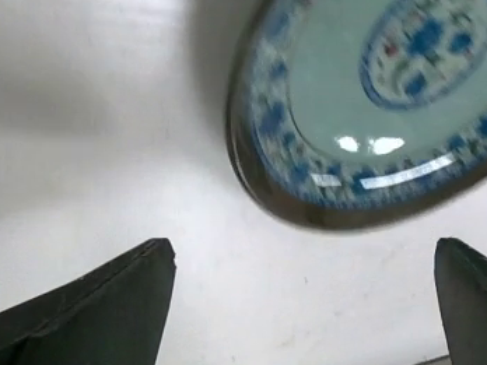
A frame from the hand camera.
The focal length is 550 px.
How far forward of the tool tip is the small blue patterned round plate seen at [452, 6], along the tool axis? Reply in plain English. -> Approximately 7.3 cm.
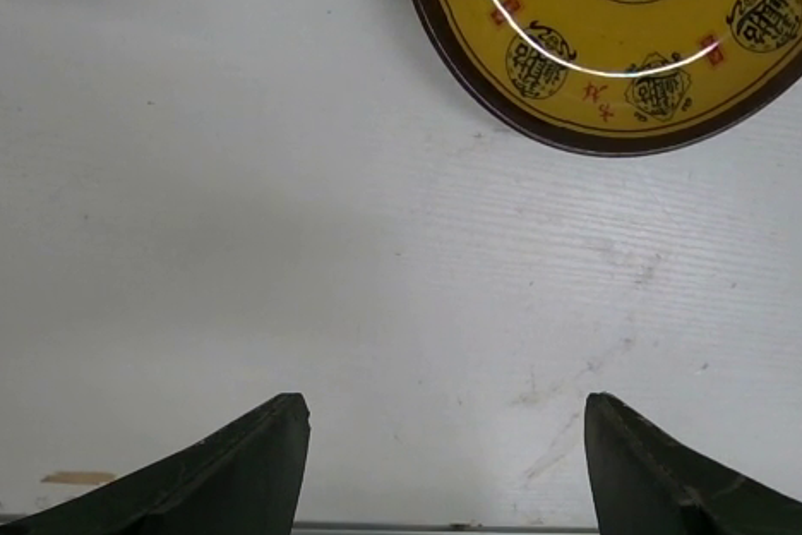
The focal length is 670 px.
How far forward of the tool tip is the yellow-and-black plate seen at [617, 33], along the tool axis? Reply in plain English. -> Approximately 13.0 cm.
